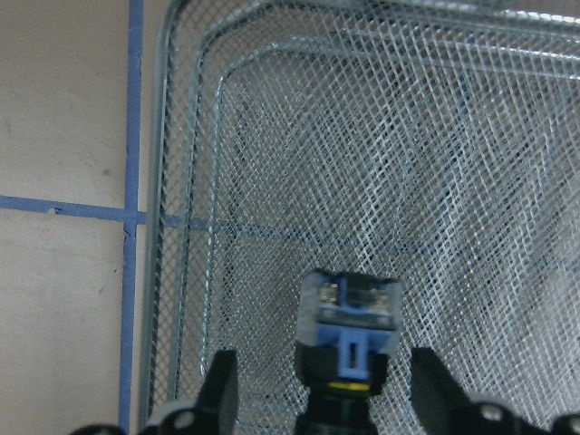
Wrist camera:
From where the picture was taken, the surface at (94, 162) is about 319 millimeters away.
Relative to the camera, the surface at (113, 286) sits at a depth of 340 millimeters.
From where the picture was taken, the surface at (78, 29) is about 299 millimeters away.
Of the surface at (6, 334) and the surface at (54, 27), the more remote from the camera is the surface at (6, 334).
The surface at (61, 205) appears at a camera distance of 327 millimeters.
